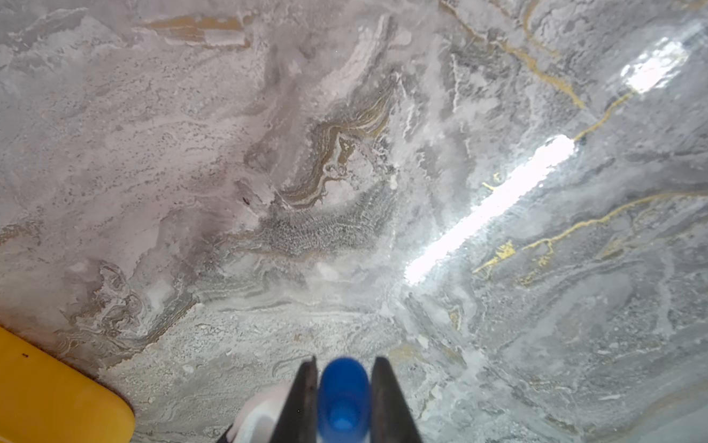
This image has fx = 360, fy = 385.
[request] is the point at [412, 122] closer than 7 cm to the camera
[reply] no
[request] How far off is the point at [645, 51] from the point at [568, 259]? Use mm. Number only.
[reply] 94
